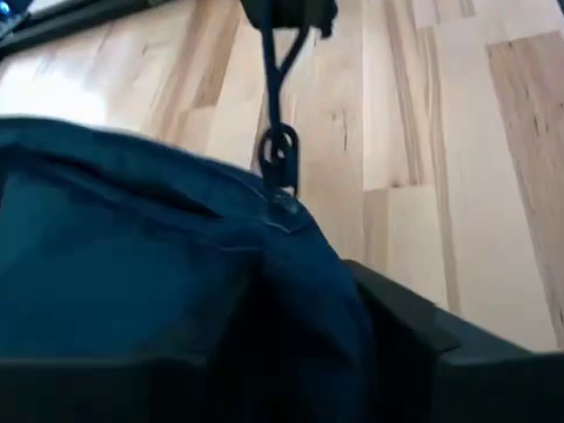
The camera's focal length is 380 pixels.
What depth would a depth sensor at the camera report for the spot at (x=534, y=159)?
Measured from the camera, the spot at (x=534, y=159) is 23.0 cm away.

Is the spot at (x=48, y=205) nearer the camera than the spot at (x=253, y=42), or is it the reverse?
Between the spot at (x=48, y=205) and the spot at (x=253, y=42), the one more in the foreground is the spot at (x=48, y=205).

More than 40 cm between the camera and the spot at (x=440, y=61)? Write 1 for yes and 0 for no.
0

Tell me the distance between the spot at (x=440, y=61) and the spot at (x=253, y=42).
A string stretched from the spot at (x=440, y=61) to the spot at (x=253, y=42) would measure 18.8 cm.

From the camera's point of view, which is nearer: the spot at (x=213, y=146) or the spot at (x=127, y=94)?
Between the spot at (x=213, y=146) and the spot at (x=127, y=94), the lens is nearest to the spot at (x=213, y=146).

